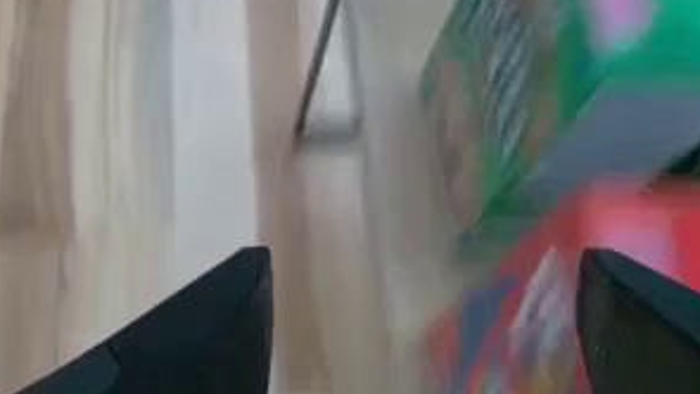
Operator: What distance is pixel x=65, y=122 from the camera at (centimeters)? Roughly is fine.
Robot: 42
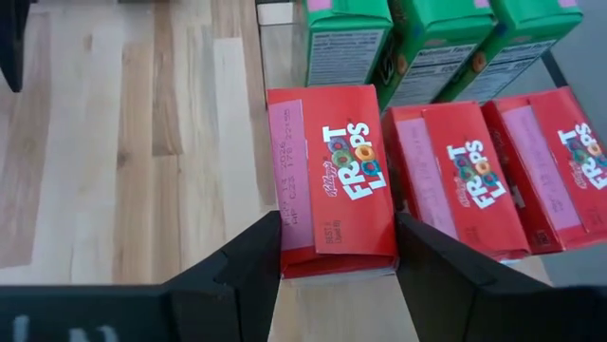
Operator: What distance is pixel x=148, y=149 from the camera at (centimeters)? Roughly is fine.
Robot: 40
